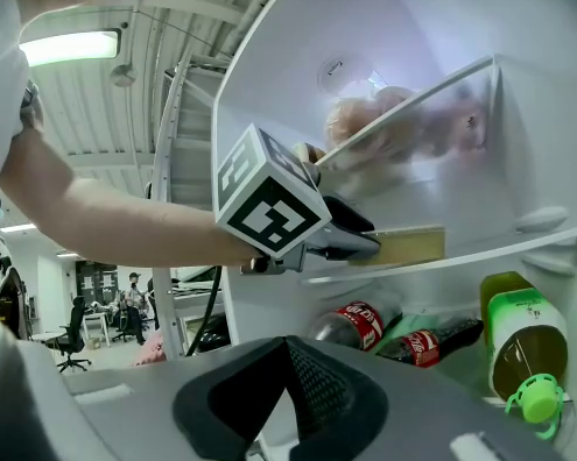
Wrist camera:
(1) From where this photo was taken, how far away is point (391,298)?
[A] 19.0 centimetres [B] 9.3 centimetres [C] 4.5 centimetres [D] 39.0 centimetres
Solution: D
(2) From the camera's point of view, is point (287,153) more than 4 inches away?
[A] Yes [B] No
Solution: A
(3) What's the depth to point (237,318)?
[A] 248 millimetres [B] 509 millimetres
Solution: A
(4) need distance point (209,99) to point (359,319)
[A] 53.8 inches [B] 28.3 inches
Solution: B
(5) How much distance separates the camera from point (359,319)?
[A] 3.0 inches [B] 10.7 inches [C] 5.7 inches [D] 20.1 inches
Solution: B
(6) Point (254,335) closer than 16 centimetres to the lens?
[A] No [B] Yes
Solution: A
